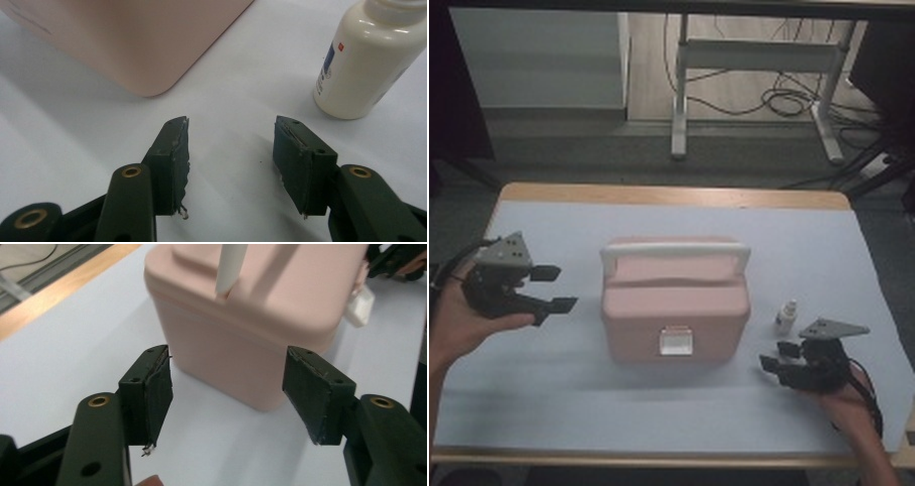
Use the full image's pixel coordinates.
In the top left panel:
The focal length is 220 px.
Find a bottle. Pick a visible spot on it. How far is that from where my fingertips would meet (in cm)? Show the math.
Where the fingertips would meet: at (230, 133), depth ≈ 11.2 cm
Bottle: at (365, 59), depth ≈ 8.5 cm
Ahead = object depth - fingertip depth = 8.5 - 11.2 = -2.7 cm
Right of the fingertips ≈ 5.1 cm
Down from the fingertips ≈ -3.0 cm
Straight-line distance = √(ahead² + right² + down²) = √((-2.7)² + 5.1² + (-3.0)²) = 6.5 cm
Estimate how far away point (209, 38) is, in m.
0.153
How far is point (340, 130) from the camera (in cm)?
11.6
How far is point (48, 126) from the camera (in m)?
0.149
